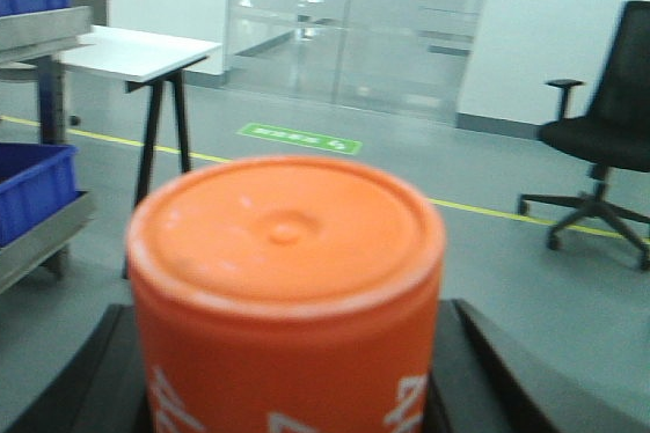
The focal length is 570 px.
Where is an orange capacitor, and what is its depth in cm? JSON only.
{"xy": [286, 307], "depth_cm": 6.7}
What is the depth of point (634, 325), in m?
1.976
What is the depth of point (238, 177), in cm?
9.1
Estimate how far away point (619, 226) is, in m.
2.481
